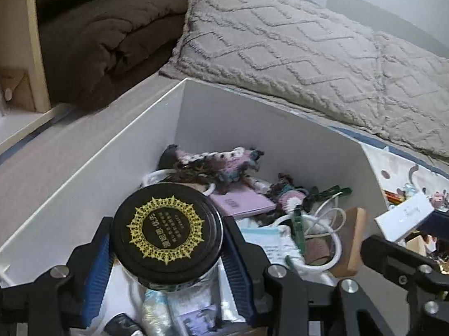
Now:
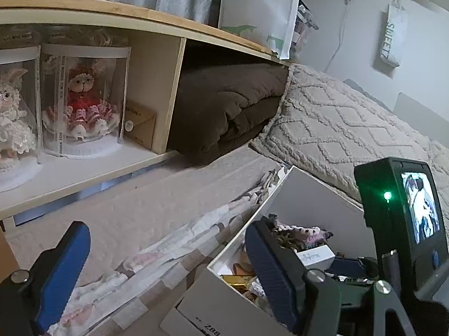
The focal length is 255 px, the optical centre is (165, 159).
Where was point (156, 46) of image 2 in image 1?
[9, 1]
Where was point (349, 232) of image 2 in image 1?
[285, 144]
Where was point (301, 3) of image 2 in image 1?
out of view
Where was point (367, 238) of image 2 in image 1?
[311, 148]
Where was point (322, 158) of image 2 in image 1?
[246, 66]
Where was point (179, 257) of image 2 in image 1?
hidden
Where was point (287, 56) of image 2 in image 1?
out of view
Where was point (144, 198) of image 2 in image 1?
[29, 167]
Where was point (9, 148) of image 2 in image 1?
out of view
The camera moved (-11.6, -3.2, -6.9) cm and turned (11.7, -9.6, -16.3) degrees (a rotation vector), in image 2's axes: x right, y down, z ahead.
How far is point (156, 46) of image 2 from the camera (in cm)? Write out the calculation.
Same point in image 1: (9, 1)
Lens distortion: too large to triangulate
Depth by eye ≈ 46.6 cm
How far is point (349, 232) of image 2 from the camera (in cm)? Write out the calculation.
Same point in image 1: (285, 144)
Lens distortion: too large to triangulate
Depth by eye ≈ 34.3 cm
